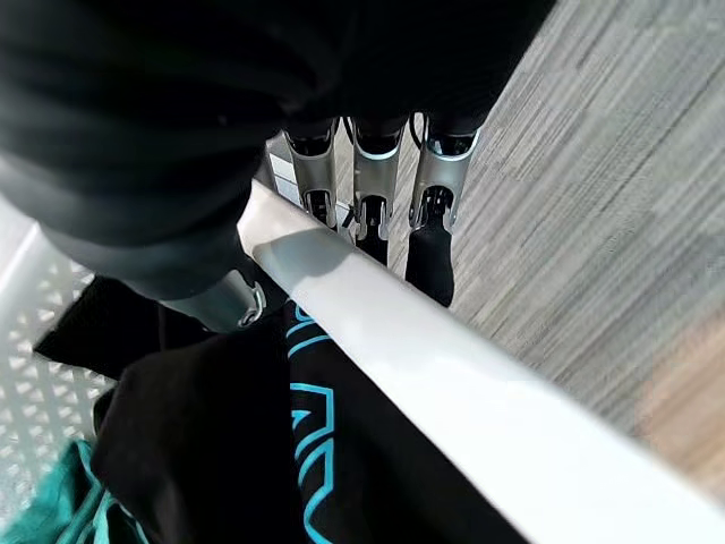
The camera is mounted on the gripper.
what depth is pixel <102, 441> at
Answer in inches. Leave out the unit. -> 5.0
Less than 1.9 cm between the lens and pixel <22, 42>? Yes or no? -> no
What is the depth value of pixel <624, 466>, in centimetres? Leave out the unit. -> 6.1
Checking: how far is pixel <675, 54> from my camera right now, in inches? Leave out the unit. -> 23.0
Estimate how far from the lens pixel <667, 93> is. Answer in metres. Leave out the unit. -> 0.586
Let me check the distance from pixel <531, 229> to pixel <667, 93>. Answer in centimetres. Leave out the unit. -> 30.6
